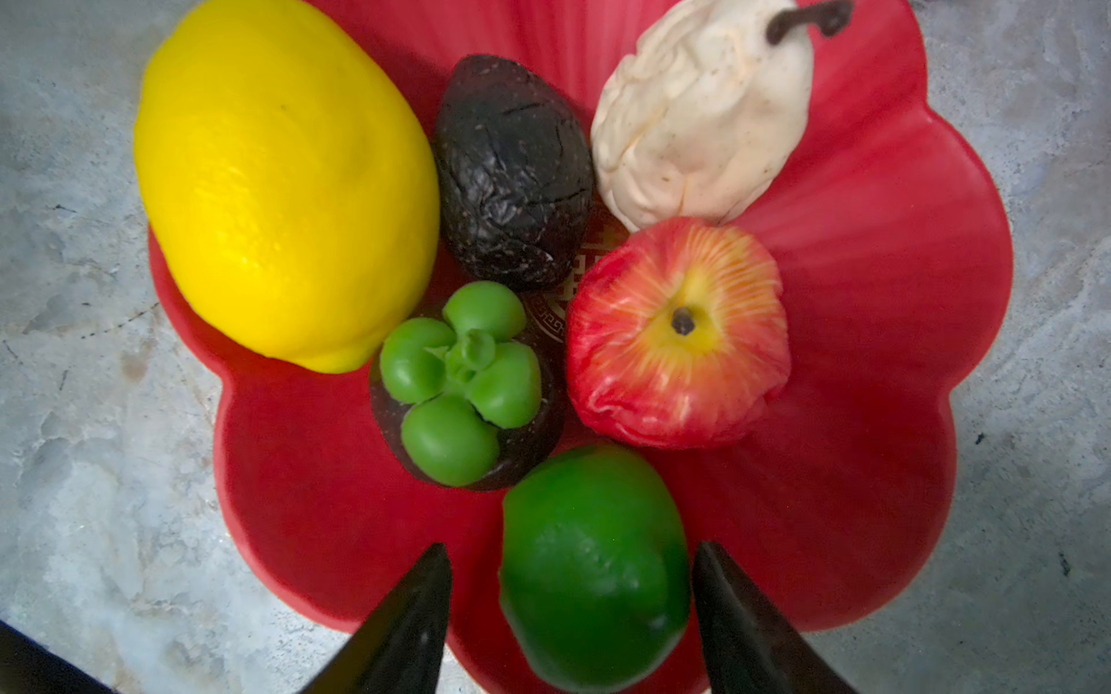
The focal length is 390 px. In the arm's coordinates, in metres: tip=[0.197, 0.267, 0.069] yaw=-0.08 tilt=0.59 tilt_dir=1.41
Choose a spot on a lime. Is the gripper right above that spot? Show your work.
Lime: at (592, 571)
Spot straight below the gripper: (568, 565)
Offset right in the image ~ 0.005 m
Offset up in the image ~ 0.003 m
Image right, in the arm's axes = (cos(yaw), sin(yaw)) = (cos(-0.08), sin(-0.08)) = (0.997, -0.080)
Image up, in the arm's axes = (-sin(yaw), cos(yaw)) = (0.080, 0.997)
Move = offset right * image right + offset up * image up = 0.005 * (0.997, -0.080) + 0.003 * (0.080, 0.997) = (0.005, 0.003) m
Target = tip + move = (0.197, 0.267) + (0.005, 0.003) = (0.202, 0.270) m
Length of the move = sqrt(0.005**2 + 0.003**2) = 0.006 m
Lined up (within 0.02 m)? 0.006 < 0.02, so yes
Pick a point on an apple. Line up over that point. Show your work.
Apple: at (676, 336)
Spot straight below the gripper: (568, 565)
Offset right in the image ~ 0.027 m
Offset up in the image ~ 0.052 m
Image right, in the arm's axes = (cos(yaw), sin(yaw)) = (cos(-0.08), sin(-0.08)) = (0.997, -0.080)
Image up, in the arm's axes = (-sin(yaw), cos(yaw)) = (0.080, 0.997)
Move = offset right * image right + offset up * image up = 0.027 * (0.997, -0.080) + 0.052 * (0.080, 0.997) = (0.031, 0.050) m
Target = tip + move = (0.197, 0.267) + (0.031, 0.050) = (0.228, 0.317) m
Length of the move = sqrt(0.031**2 + 0.050**2) = 0.059 m
Lined up before the move (within 0.02 m)? 0.059 >= 0.02, so no
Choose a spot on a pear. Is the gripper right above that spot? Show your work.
Pear: at (696, 114)
Spot straight below the gripper: (568, 565)
Offset right in the image ~ 0.031 m
Offset up in the image ~ 0.103 m
Image right, in the arm's axes = (cos(yaw), sin(yaw)) = (cos(-0.08), sin(-0.08)) = (0.997, -0.080)
Image up, in the arm's axes = (-sin(yaw), cos(yaw)) = (0.080, 0.997)
Move = offset right * image right + offset up * image up = 0.031 * (0.997, -0.080) + 0.103 * (0.080, 0.997) = (0.039, 0.100) m
Target = tip + move = (0.197, 0.267) + (0.039, 0.100) = (0.236, 0.367) m
Length of the move = sqrt(0.039**2 + 0.100**2) = 0.107 m
Lined up (within 0.02 m)? 0.107 >= 0.02, so no
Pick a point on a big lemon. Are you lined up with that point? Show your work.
Big lemon: at (283, 181)
Spot straight below the gripper: (568, 565)
Offset right in the image ~ -0.066 m
Offset up in the image ~ 0.082 m
Image right, in the arm's axes = (cos(yaw), sin(yaw)) = (cos(-0.08), sin(-0.08)) = (0.997, -0.080)
Image up, in the arm's axes = (-sin(yaw), cos(yaw)) = (0.080, 0.997)
Move = offset right * image right + offset up * image up = -0.066 * (0.997, -0.080) + 0.082 * (0.080, 0.997) = (-0.059, 0.087) m
Target = tip + move = (0.197, 0.267) + (-0.059, 0.087) = (0.138, 0.354) m
Length of the move = sqrt((-0.059)**2 + 0.087**2) = 0.105 m
Lined up (within 0.02 m)? 0.105 >= 0.02, so no
